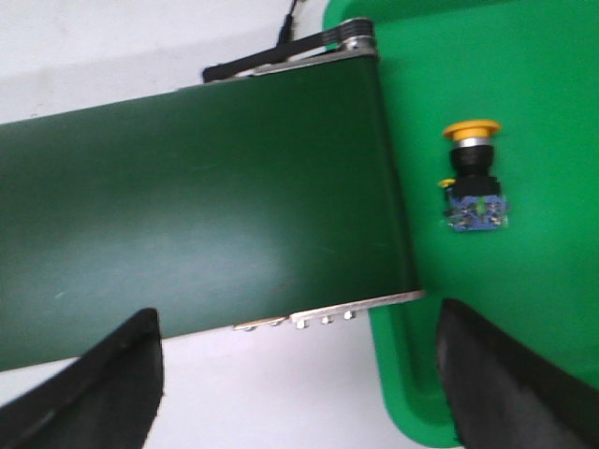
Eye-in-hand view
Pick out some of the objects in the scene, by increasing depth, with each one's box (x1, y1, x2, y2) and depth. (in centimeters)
- black yellow electronic component: [439, 120, 507, 231], 31.4 cm
- green tray: [325, 0, 599, 447], 35.9 cm

